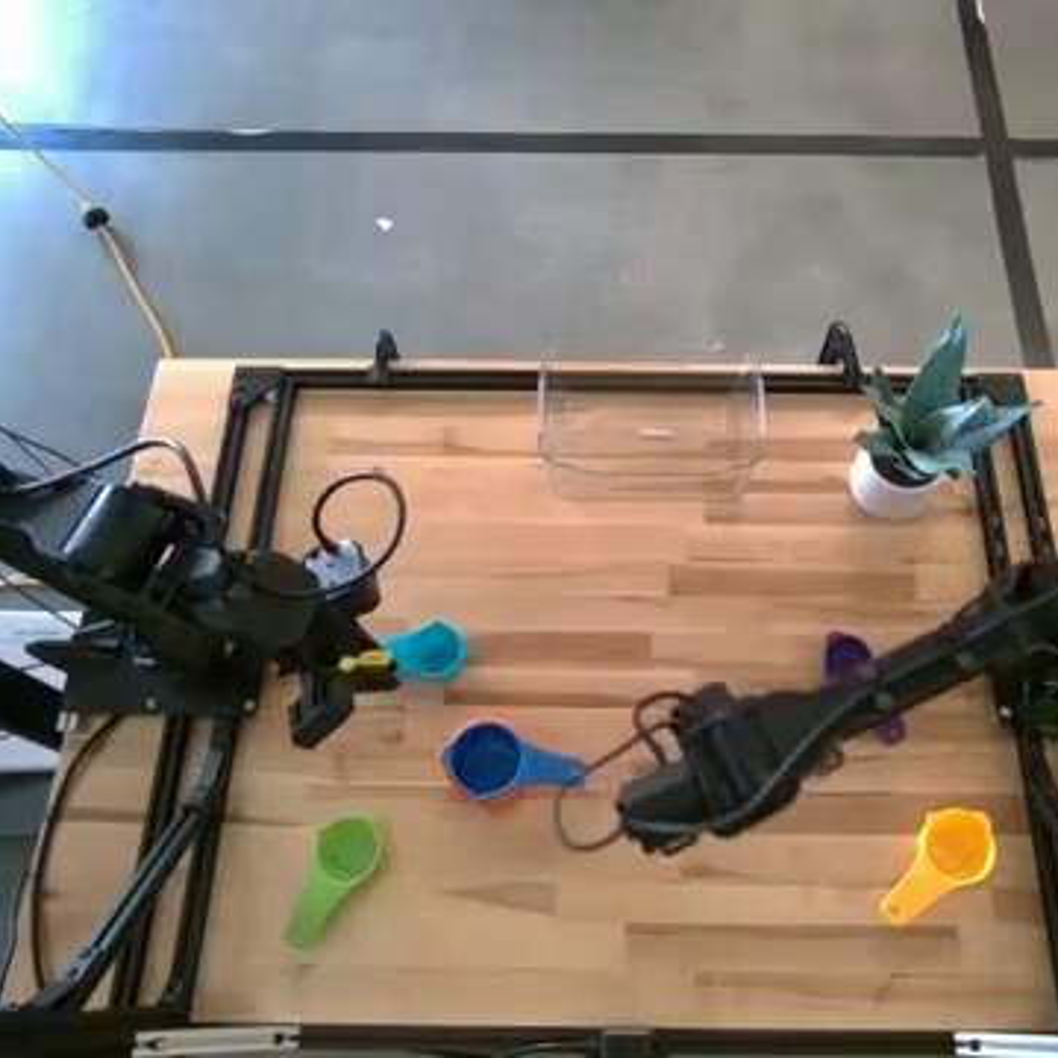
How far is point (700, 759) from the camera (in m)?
0.697
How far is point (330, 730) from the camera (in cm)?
68.6
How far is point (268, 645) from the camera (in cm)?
70.3
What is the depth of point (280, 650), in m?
0.710
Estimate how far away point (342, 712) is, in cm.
67.8
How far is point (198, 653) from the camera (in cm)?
92.0
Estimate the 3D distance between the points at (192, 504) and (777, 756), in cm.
44.2
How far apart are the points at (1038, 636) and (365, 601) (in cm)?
50.0
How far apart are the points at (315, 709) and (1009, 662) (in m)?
0.486
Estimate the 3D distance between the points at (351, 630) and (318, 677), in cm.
8.5
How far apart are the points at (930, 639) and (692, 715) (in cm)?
24.2
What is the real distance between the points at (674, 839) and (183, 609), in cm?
39.5
